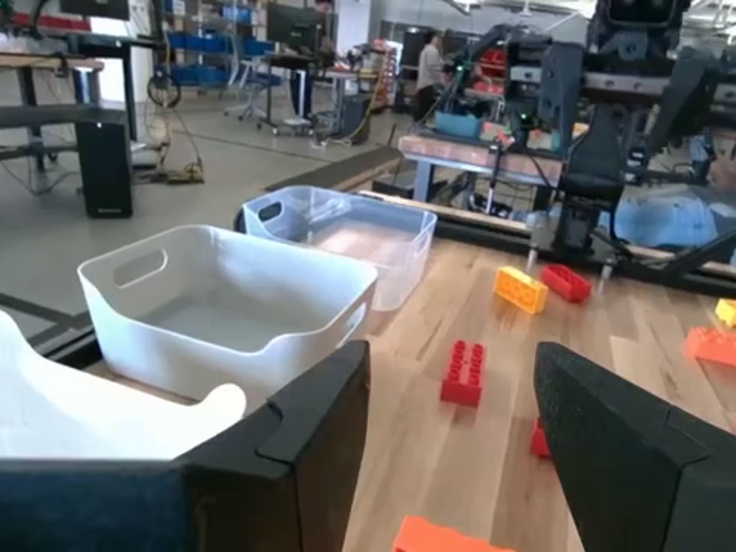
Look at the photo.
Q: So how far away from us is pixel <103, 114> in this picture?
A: 3.29 metres
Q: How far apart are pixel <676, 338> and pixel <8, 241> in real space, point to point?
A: 3.19 metres
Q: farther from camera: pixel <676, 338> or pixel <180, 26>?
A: pixel <180, 26>
